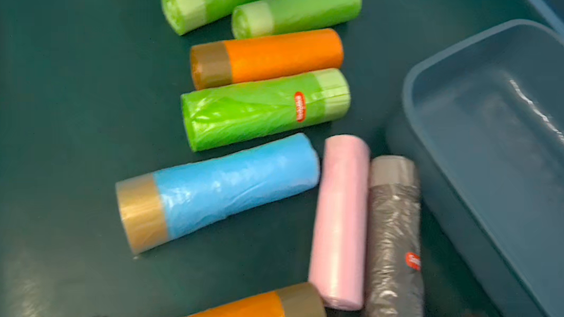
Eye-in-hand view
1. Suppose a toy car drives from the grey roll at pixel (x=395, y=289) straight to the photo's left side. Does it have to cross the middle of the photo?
yes
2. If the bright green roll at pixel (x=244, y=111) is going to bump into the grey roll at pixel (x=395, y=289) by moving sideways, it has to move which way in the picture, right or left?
right
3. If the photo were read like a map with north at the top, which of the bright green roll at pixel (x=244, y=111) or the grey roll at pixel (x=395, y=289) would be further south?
the grey roll
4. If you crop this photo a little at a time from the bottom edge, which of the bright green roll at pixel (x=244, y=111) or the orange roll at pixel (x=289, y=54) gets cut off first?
the bright green roll
